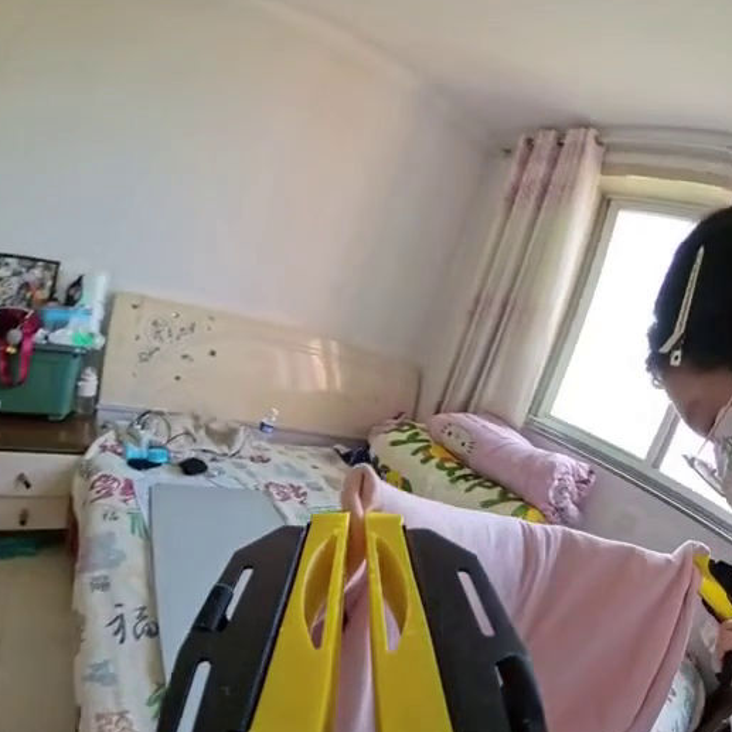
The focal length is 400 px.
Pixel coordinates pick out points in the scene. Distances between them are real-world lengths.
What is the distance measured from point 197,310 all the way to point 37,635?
4.897 feet

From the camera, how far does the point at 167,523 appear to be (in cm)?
95.0

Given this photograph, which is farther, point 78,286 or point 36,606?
point 78,286

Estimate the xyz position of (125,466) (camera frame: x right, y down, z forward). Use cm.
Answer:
(-82.9, 29.0, 119.1)

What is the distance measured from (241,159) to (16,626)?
214.3cm

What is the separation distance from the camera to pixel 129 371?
5.462 ft

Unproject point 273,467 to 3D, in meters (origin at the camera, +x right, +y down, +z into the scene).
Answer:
(-0.388, 0.413, 1.602)

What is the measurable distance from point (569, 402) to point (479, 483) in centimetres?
90.7

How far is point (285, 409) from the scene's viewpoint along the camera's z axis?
210.1cm

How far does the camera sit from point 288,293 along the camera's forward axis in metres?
2.107

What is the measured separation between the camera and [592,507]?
5.191ft

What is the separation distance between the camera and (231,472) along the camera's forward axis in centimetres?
143.0

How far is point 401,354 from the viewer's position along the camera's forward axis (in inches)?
101.63

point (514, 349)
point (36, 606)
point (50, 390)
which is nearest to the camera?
point (36, 606)

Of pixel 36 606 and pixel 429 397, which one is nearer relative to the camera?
pixel 36 606

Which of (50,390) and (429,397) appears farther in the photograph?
(429,397)

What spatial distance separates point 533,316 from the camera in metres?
2.027

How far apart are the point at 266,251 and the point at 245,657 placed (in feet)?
6.924

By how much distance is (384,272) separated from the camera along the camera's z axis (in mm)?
2395

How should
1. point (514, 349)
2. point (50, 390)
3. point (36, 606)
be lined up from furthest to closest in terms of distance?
point (514, 349) > point (50, 390) > point (36, 606)

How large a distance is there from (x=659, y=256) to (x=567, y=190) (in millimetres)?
601

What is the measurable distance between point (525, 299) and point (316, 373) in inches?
46.99

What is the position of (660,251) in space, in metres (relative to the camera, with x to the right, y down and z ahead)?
(1.563, -0.757, 1.868)
